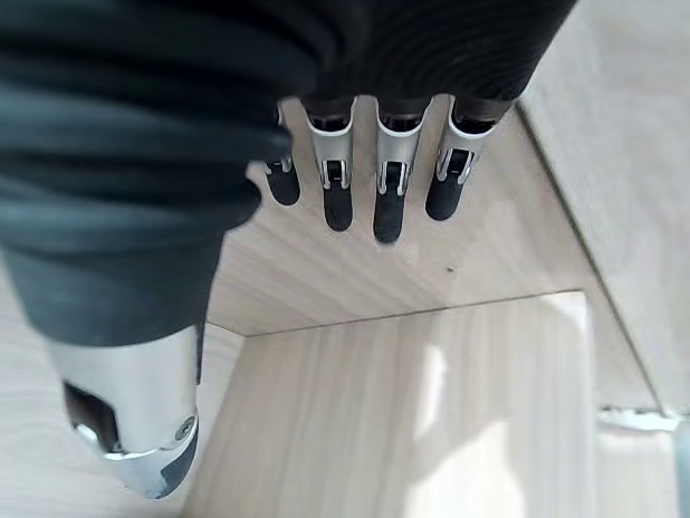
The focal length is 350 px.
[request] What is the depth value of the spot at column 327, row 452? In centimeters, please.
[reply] 27.7 centimeters.
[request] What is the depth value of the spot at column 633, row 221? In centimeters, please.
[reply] 15.3 centimeters.
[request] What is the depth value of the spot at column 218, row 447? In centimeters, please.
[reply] 37.7 centimeters.
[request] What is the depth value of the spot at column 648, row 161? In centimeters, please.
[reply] 12.8 centimeters.
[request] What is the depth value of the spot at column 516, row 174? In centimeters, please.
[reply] 14.3 centimeters.
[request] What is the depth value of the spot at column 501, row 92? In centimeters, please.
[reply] 8.5 centimeters.
